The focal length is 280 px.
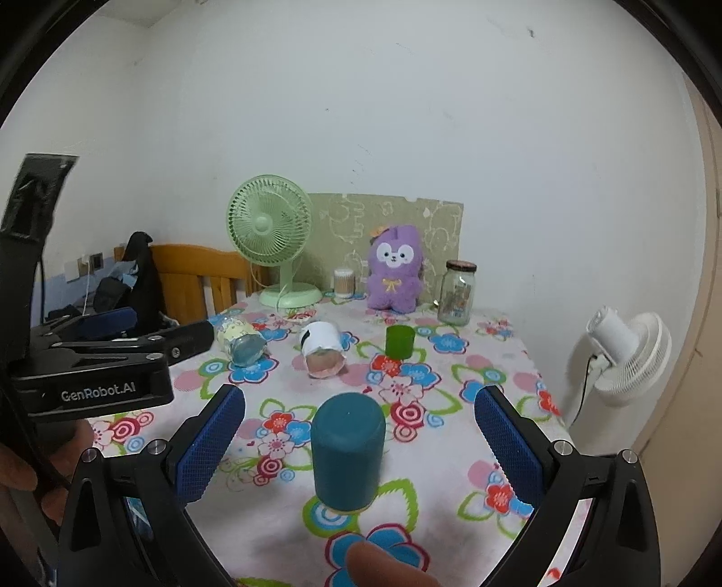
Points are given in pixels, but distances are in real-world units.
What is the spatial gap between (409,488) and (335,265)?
65.6 cm

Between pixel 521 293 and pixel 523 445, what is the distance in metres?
0.751

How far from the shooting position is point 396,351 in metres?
0.475

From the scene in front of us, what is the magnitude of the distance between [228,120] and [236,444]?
96.4cm

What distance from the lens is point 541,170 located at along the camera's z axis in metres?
0.568

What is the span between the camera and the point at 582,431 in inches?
31.07

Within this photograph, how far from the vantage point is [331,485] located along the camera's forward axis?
0.605ft

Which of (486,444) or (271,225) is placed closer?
(486,444)

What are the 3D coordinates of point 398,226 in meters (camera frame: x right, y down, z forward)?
(0.105, -0.215, 0.707)

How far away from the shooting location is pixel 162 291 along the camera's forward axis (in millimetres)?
975

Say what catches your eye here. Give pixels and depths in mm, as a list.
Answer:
- teal cup (349,449): 168 mm
- white-wrapped cup (323,350): 384 mm
- yellow-patterned cup (239,341): 407 mm
- green fan (271,235): 586 mm
- purple plush toy (395,271): 662 mm
- small green cup (400,342): 466 mm

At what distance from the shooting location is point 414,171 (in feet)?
2.176

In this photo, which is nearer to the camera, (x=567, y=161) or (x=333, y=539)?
(x=333, y=539)

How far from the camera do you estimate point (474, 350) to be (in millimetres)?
513

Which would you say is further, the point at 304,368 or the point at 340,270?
the point at 340,270

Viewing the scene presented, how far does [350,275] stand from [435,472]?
0.579 metres

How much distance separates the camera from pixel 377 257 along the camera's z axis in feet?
2.259

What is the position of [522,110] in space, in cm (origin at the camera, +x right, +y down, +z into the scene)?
(45.3, -54.6, 52.0)
